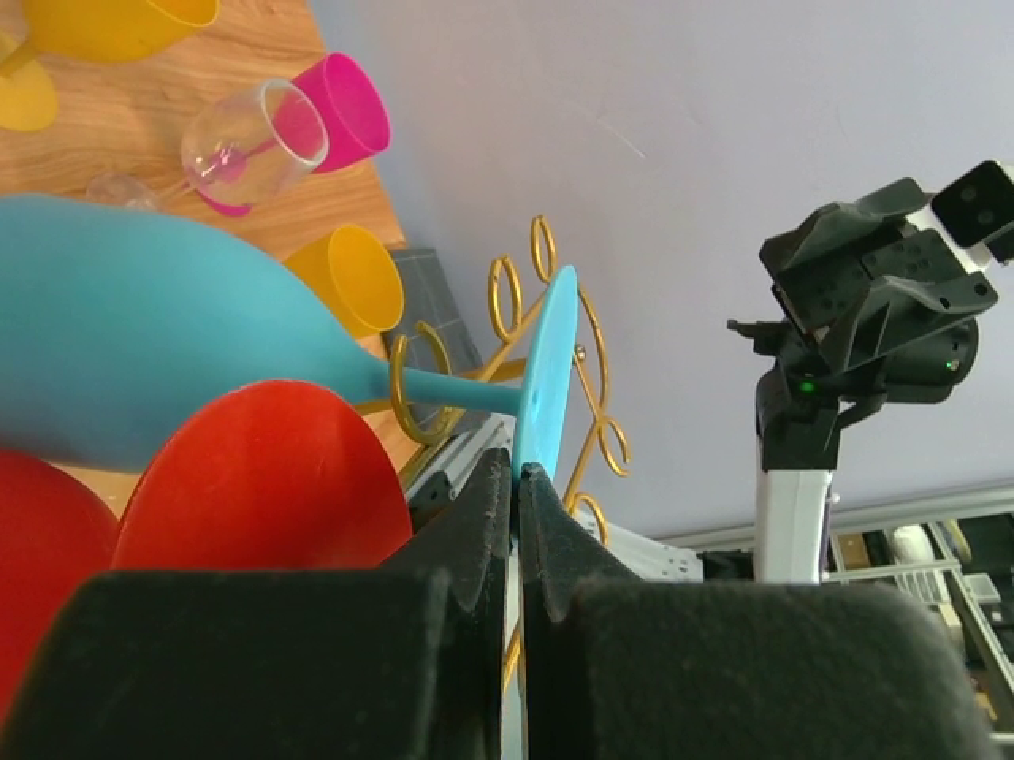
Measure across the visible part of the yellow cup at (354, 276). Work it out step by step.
Real size ~ 8.6 cm
Edge pixels: (319, 239), (397, 322)
Apparent size = sqrt((397 - 319)**2 + (322 - 239)**2) = 114 px
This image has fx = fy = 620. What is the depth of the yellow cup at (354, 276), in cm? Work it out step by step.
Depth = focal length * real size / apparent size = 620 * 8.6 / 114 = 46.8 cm
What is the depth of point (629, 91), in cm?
74.9
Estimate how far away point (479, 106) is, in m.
0.811
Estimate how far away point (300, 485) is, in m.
0.110
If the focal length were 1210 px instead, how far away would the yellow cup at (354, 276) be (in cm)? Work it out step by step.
Depth = focal length * real size / apparent size = 1210 * 8.6 / 114 = 91.3 cm
